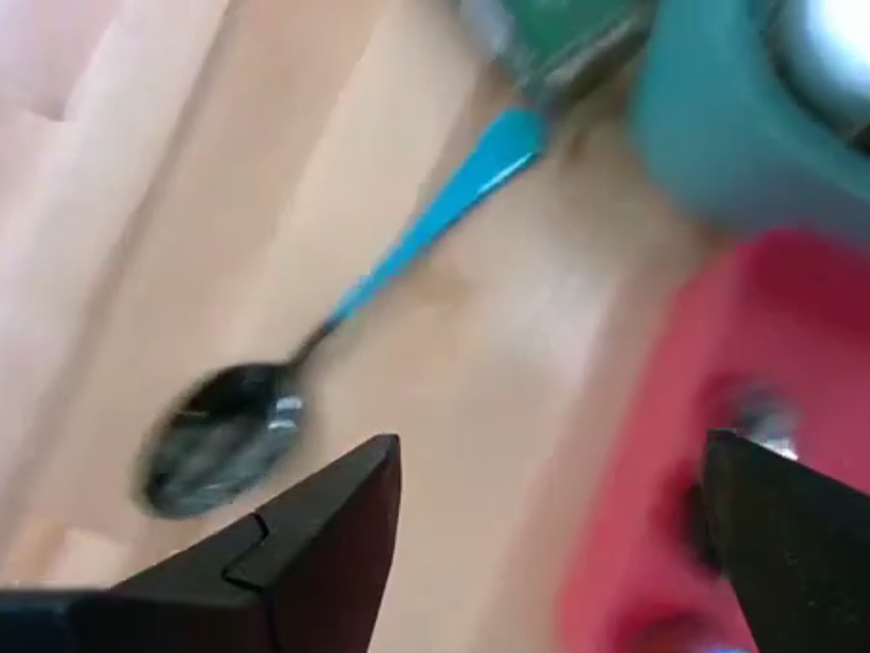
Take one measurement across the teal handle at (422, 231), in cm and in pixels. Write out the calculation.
True size ~ 11.4 cm
Edges: (332, 323), (538, 116)
Apparent size = sqrt((538 - 332)**2 + (323 - 116)**2) = 292 px
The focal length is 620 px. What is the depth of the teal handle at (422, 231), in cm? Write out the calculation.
Distance = focal length * true size / apparent size = 620 * 11.4 / 292 = 24.2 cm
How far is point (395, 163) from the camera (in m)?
0.241
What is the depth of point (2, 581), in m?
0.229
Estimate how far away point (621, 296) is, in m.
0.253
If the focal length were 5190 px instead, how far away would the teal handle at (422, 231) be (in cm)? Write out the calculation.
Distance = focal length * true size / apparent size = 5190 * 11.4 / 292 = 202.6 cm
